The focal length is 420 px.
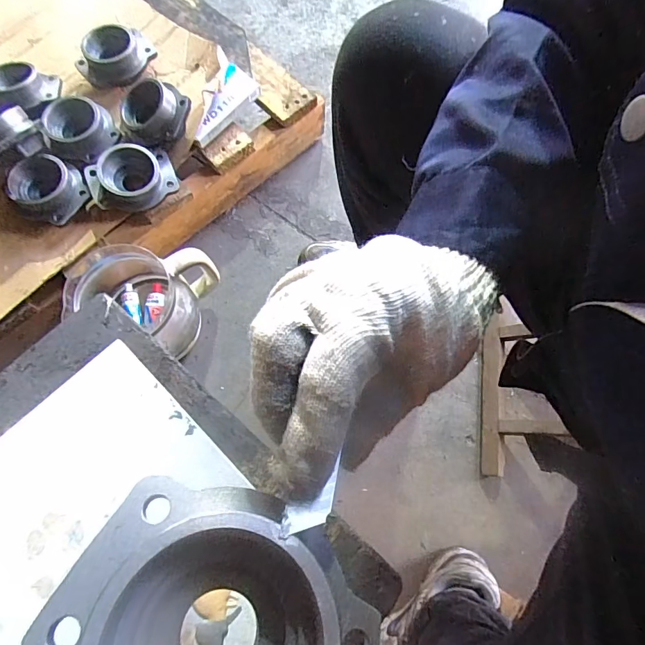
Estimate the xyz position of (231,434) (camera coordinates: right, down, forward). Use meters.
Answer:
(-0.091, 0.112, 0.425)

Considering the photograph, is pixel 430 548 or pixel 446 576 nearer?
pixel 446 576

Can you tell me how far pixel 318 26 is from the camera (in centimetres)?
100.3

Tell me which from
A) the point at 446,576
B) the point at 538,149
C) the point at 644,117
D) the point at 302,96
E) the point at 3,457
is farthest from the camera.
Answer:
the point at 302,96

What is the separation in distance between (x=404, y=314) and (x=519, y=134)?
0.417ft

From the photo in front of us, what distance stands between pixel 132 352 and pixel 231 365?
0.295 meters

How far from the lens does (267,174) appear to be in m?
0.829

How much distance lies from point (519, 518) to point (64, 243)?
2.677 feet

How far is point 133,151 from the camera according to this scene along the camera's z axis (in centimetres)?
63.9

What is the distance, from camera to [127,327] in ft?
1.477

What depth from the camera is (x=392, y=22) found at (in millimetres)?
304

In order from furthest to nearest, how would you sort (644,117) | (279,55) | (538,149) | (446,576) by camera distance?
(279,55) > (446,576) > (538,149) > (644,117)

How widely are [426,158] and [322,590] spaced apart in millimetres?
234

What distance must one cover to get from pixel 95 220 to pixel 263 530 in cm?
65.7

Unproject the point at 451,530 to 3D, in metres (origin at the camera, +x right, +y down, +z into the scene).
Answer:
(0.201, 0.323, 0.659)

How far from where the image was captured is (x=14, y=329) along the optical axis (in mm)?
622

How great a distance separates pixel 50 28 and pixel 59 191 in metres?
0.354

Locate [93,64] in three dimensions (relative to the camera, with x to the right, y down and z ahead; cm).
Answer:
(-37.2, -42.1, 69.0)

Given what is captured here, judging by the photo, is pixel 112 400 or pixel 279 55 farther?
pixel 279 55

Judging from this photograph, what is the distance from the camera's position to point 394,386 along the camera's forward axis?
0.184 metres

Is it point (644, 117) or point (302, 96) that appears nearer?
point (644, 117)

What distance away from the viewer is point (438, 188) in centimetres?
23.1

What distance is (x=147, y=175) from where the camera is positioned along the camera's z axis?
2.202 ft
